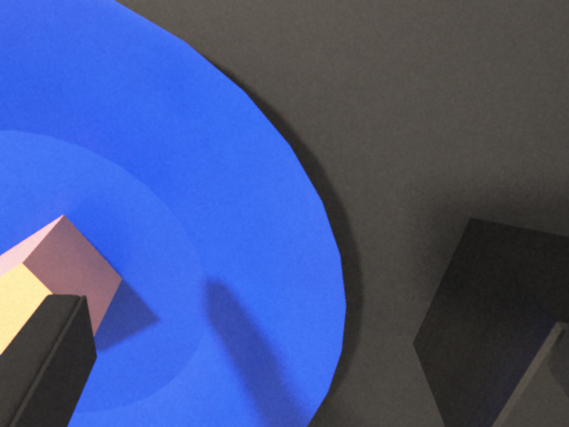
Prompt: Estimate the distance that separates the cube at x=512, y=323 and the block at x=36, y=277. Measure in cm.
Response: About 11.2 centimeters

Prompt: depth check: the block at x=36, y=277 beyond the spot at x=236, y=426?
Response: No

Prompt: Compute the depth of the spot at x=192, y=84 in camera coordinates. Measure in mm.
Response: About 104 millimeters

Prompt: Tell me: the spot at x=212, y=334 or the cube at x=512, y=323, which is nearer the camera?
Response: The cube at x=512, y=323

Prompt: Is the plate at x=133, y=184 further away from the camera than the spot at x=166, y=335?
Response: No

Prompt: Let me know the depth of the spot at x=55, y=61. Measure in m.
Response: About 0.105 meters

